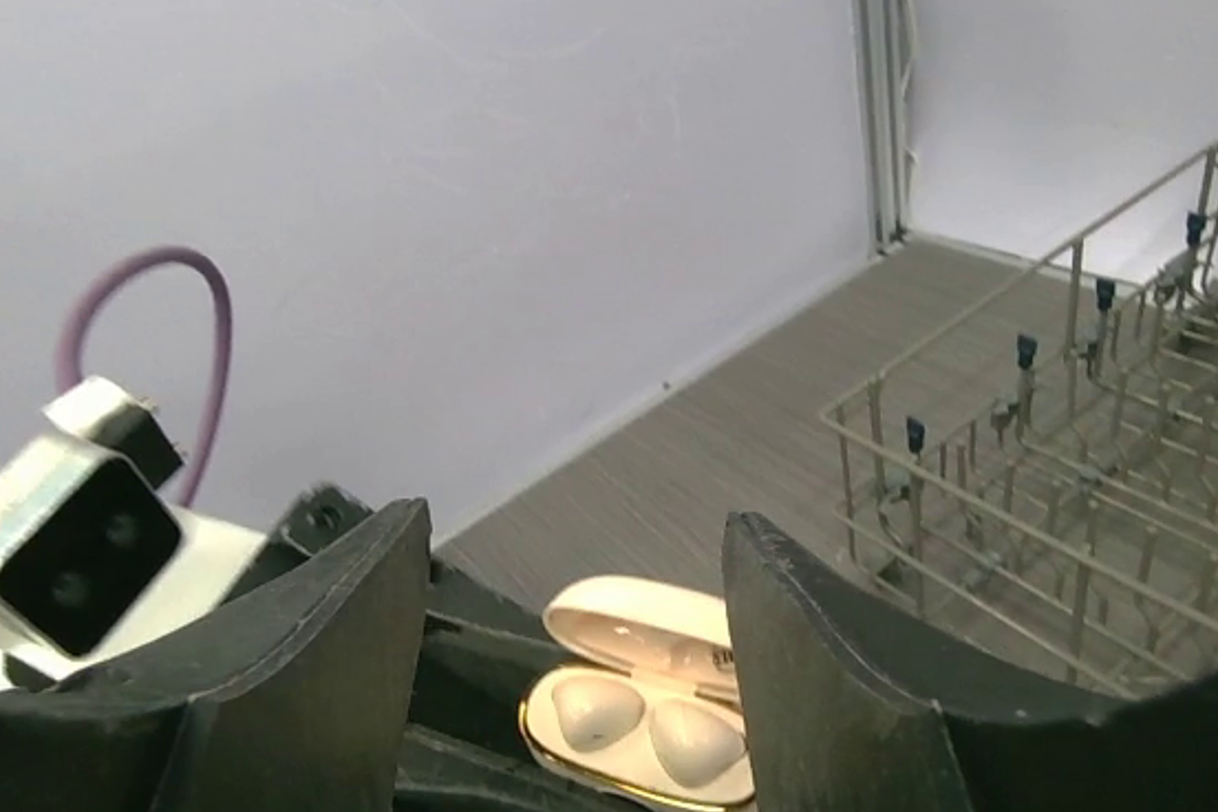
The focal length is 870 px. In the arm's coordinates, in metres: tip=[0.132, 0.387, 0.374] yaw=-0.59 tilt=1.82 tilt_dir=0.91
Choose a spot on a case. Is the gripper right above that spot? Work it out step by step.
Case: at (643, 775)
Going straight down, the gripper lands at: (635, 698)
Offset right in the picture ≈ -0.001 m
Offset up in the picture ≈ -0.014 m
Picture right, in the arm's axes = (cos(yaw), sin(yaw)) = (cos(-0.59), sin(-0.59)) = (0.831, -0.556)
Picture up, in the arm's axes = (-sin(yaw), cos(yaw)) = (0.556, 0.831)
Move = offset right × picture right + offset up × picture up = -0.001 × (0.831, -0.556) + (-0.014) × (0.556, 0.831) = (-0.009, -0.011) m
Target = tip + move = (0.132, 0.387) + (-0.009, -0.011) = (0.123, 0.376) m
Distance to move = √((-0.009)² + (-0.011)²) = 0.014 m
Lined up (within 0.02 m)? 0.014 < 0.02, so yes
